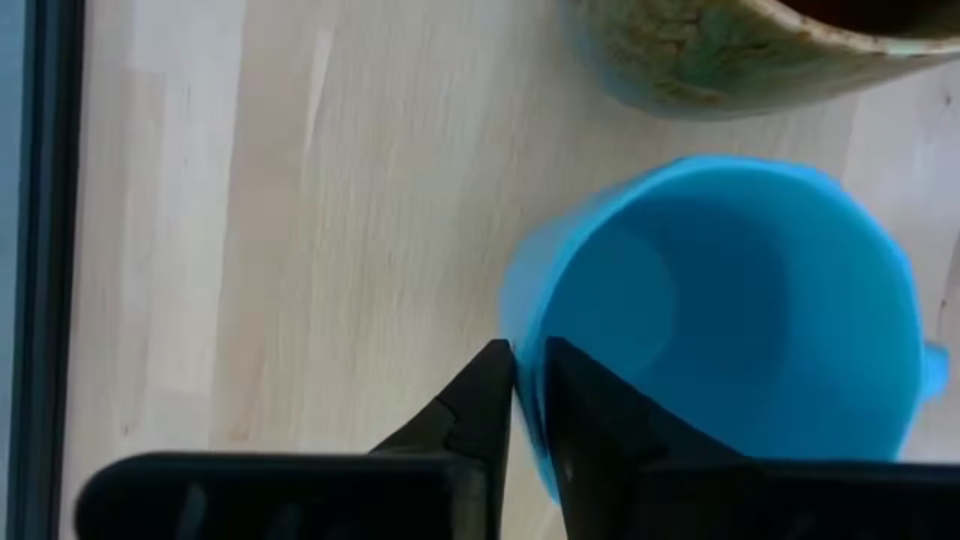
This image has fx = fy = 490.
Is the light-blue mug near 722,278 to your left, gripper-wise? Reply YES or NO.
NO
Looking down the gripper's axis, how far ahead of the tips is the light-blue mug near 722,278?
2.1 inches
